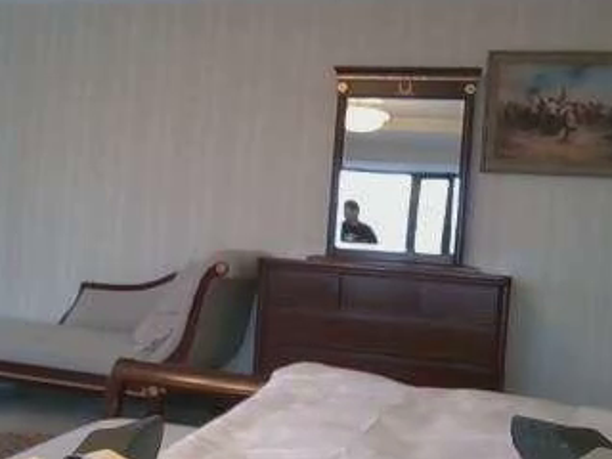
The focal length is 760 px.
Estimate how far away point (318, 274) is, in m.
3.464
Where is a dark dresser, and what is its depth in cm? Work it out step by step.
Pixel: (410, 324)
Edges: (259, 314), (505, 330)
Apparent span = sqrt((505 - 259)**2 + (330 - 314)**2) = 247 px
Physical span ~ 111.1 cm
Distance = focal length * physical span / apparent span = 760 * 111.1 / 247 = 341.8 cm
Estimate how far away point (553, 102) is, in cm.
363.9
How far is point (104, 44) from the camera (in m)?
4.233
